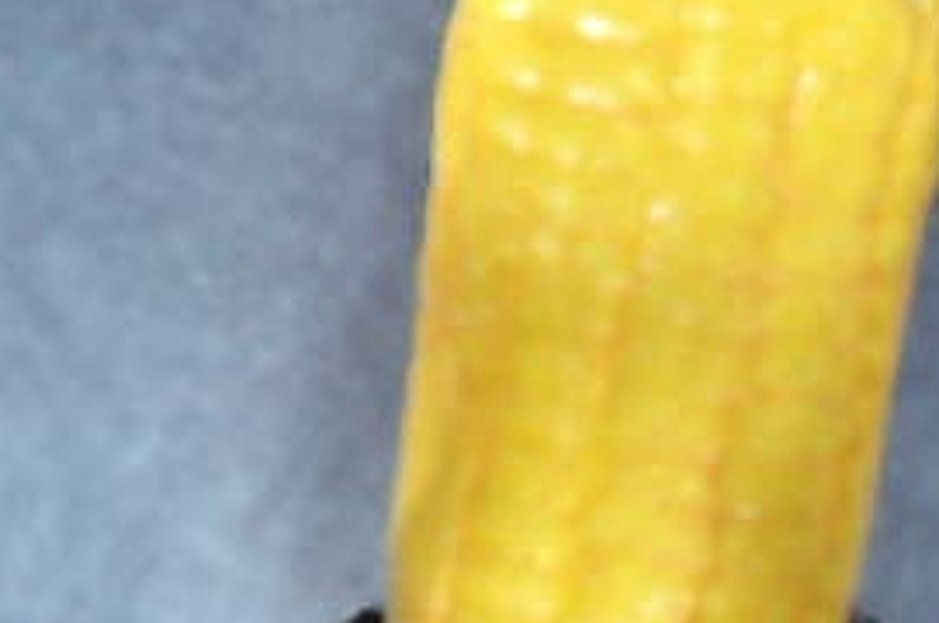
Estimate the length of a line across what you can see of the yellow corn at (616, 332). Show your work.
Real size: about 3.5 cm
Opposite edges: (419, 304), (893, 372)
Apparent size = sqrt((893 - 419)^2 + (372 - 304)^2) = 479 px
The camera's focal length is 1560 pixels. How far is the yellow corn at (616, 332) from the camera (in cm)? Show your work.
Distance = focal length * real size / apparent size = 1560 * 3.5 / 479 = 11.4 cm
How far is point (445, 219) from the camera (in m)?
0.11
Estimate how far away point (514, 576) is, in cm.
11.3
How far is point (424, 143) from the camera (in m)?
0.14
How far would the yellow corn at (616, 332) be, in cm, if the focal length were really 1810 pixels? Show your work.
Distance = focal length * real size / apparent size = 1810 * 3.5 / 479 = 13.2 cm
